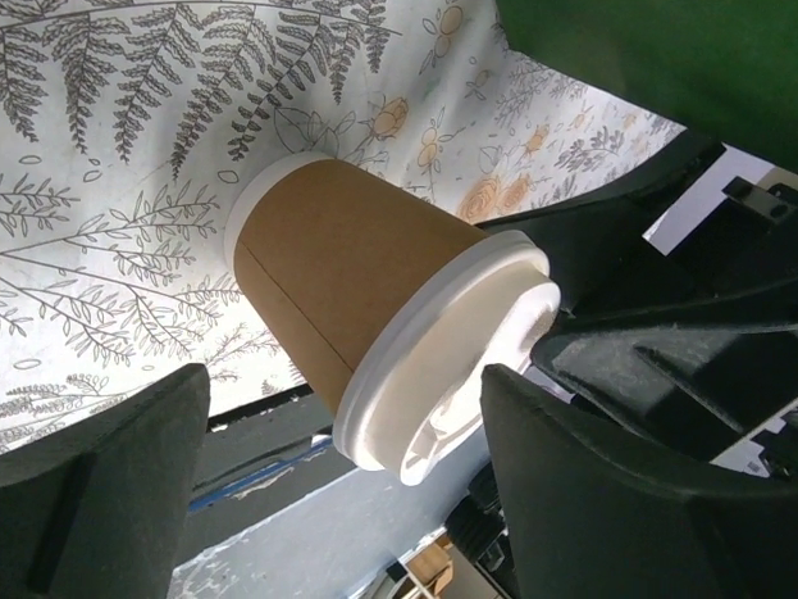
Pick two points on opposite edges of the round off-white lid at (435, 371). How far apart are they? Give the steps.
Actual span ≈ 8.1 cm
Edges: (360, 466), (535, 247)
Span in the image = √((535 - 360)² + (466 - 247)²) = 280 px
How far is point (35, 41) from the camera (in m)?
0.126
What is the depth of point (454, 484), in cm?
78.4
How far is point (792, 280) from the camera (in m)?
0.177
